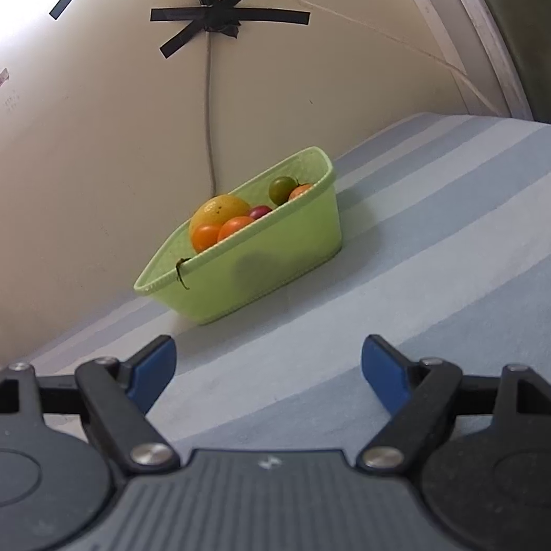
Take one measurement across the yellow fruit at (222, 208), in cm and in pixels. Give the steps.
Physical span ≈ 5.6 cm
Edges: (189, 223), (244, 200)
Span in the image = √((244 - 189)² + (223 - 200)²) = 60 px
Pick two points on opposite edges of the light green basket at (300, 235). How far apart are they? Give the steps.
Physical span ≈ 15.2 cm
Edges: (155, 298), (335, 193)
Span in the image = √((335 - 155)² + (298 - 193)²) = 208 px
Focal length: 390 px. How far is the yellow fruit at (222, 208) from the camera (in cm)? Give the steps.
Distance = focal length · physical span / span in the image = 390 · 5.6 / 60 = 36.4 cm
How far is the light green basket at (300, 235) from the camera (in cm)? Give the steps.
Distance = focal length · physical span / span in the image = 390 · 15.2 / 208 = 28.5 cm
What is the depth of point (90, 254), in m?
0.582
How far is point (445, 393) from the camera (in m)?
0.077
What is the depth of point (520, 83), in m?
0.419
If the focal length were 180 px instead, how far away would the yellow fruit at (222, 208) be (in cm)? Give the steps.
Distance = focal length · physical span / span in the image = 180 · 5.6 / 60 = 16.8 cm
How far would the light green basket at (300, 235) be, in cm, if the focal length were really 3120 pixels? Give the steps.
Distance = focal length · physical span / span in the image = 3120 · 15.2 / 208 = 228.0 cm
